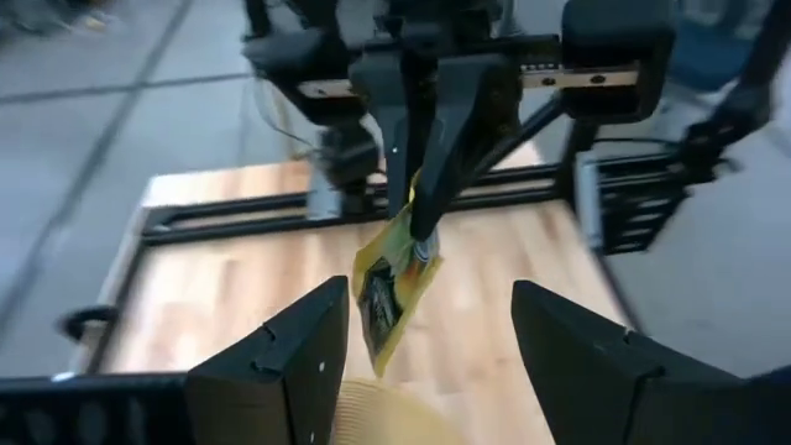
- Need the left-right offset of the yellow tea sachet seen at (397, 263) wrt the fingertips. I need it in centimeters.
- left by 1.1 centimeters
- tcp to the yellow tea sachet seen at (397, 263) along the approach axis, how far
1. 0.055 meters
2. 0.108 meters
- 1
